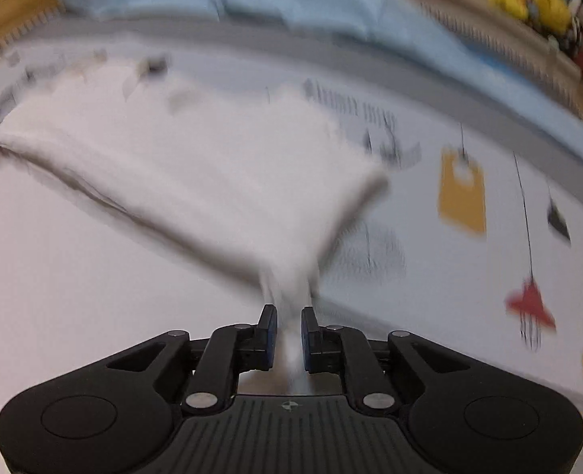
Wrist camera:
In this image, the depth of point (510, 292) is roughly 0.229 m.
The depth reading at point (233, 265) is 0.188 m.
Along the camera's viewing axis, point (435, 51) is 0.434 m out.
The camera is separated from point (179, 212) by 0.205 m.
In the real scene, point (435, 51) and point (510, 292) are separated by 0.450 m, point to point.
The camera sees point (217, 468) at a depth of 0.038 m.
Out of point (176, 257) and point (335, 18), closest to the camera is point (176, 257).
